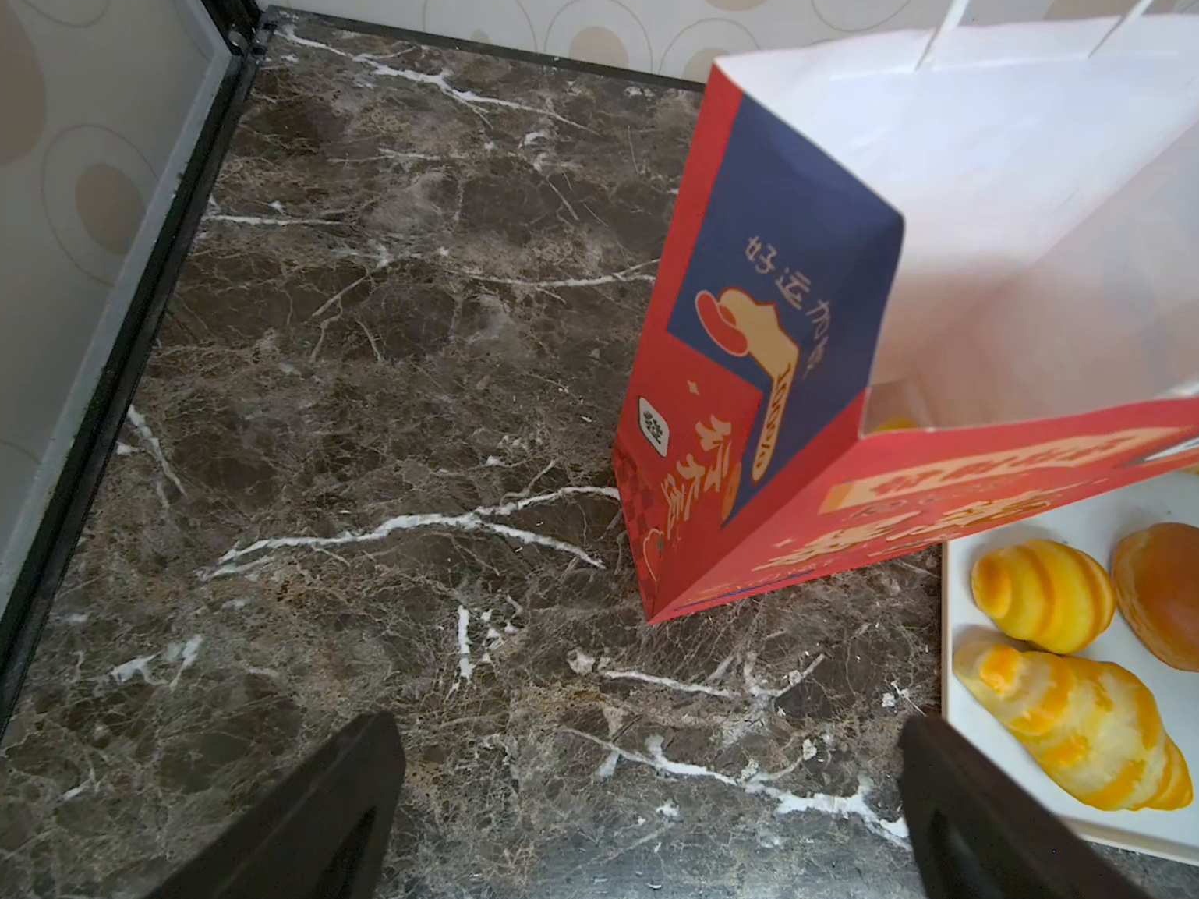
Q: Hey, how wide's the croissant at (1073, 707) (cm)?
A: A grasp on the croissant at (1073, 707) requires a jaw opening of about 8.0 centimetres.
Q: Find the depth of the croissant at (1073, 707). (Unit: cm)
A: The z-distance from the camera to the croissant at (1073, 707) is 31.9 centimetres.
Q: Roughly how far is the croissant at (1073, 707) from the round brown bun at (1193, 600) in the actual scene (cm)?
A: The distance from the croissant at (1073, 707) to the round brown bun at (1193, 600) is 12.7 centimetres.
